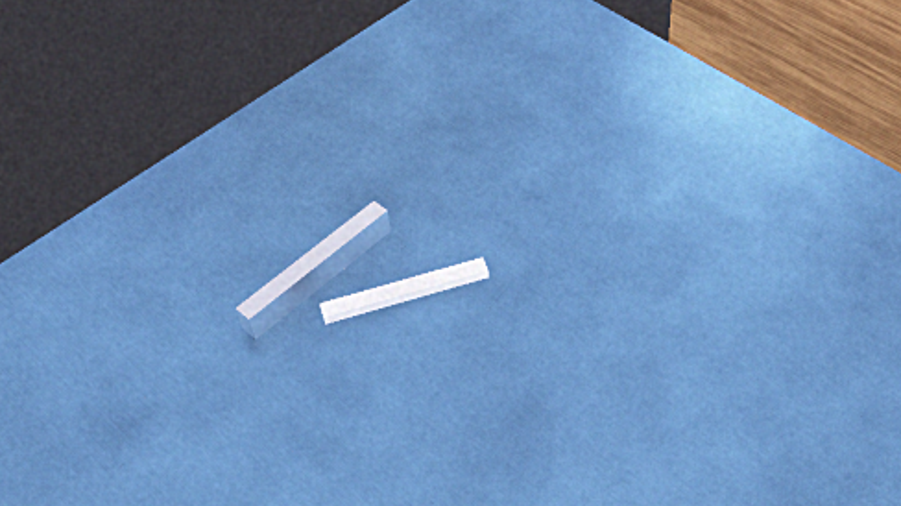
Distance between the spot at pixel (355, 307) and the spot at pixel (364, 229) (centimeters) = 4.8 centimetres
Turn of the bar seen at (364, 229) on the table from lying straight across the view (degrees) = 46°
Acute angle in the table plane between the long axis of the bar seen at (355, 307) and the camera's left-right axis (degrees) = 16°
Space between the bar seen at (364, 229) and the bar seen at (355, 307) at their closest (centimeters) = 1.3 centimetres
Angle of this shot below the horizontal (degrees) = 50°
